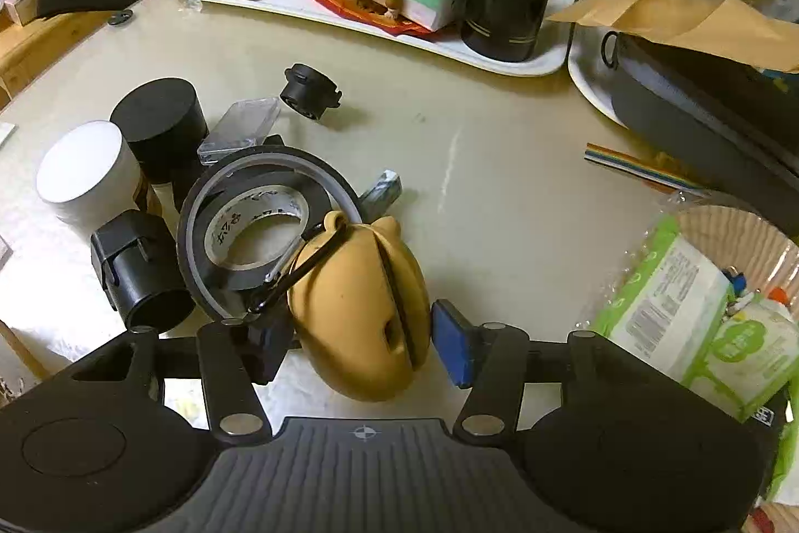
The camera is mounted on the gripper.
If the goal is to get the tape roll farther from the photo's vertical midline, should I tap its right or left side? right
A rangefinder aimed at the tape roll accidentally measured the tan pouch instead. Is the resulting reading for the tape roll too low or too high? too low
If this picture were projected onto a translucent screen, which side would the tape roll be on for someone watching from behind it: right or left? right
